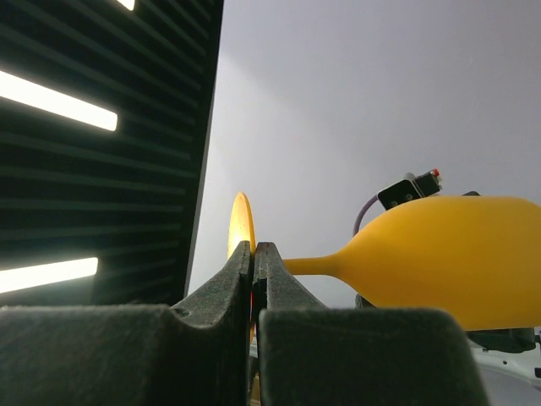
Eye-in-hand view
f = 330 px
1. So how far away from us is the spot at (19, 90) in this picture? A rough figure will do. Reply in plain English.
Roughly 1.4 metres from the viewpoint.
2. Estimate depth: the spot at (441, 156). A rough figure will do. Reply in plain English.
The depth is 0.8 metres.
3. Tell me the distance between the camera and the spot at (210, 269). A rough figure will do. Reply in plain English.
Roughly 1.0 metres.
4. Say whether the spot at (7, 126) is located less than 3 metres from the camera that shot this.
yes
5. the depth at the spot at (290, 172)? A rough figure will do. Reply in plain English.
0.9 metres, roughly.
6. Check: the spot at (145, 207) nearer than 3 metres to camera?
yes
